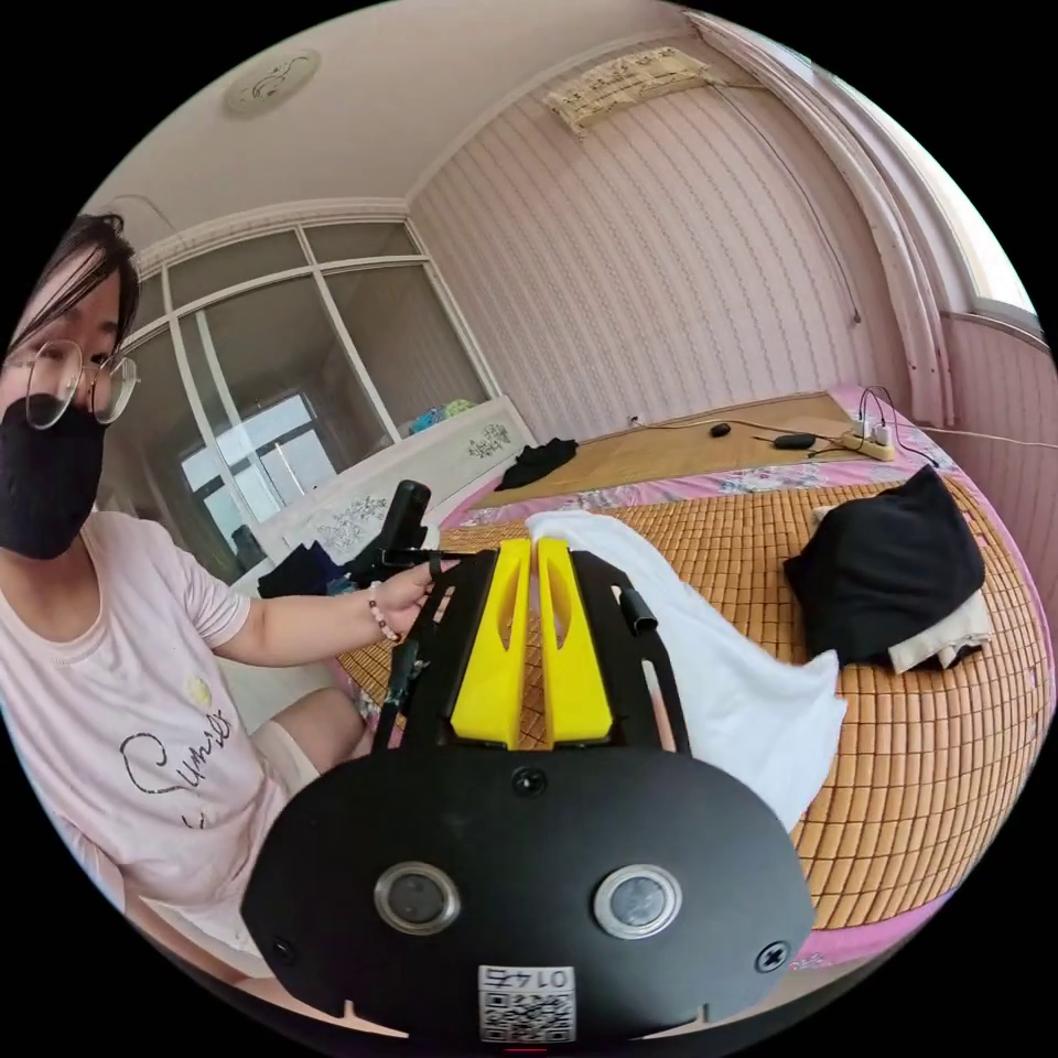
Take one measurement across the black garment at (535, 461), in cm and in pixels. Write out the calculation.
Physical size ≈ 55.2 cm
Edges: (498, 485), (569, 440)
Apparent size = √((569 - 498)² + (485 - 440)²) = 84 px
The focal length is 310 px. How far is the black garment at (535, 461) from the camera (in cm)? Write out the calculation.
Distance from the camera = focal length × physical size / apparent size = 310 × 55.2 / 84 = 203.7 cm
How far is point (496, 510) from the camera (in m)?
1.628
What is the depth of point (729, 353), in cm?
119.4
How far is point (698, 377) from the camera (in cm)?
137.7
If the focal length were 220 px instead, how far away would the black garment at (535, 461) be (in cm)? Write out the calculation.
Distance from the camera = focal length × physical size / apparent size = 220 × 55.2 / 84 = 144.6 cm
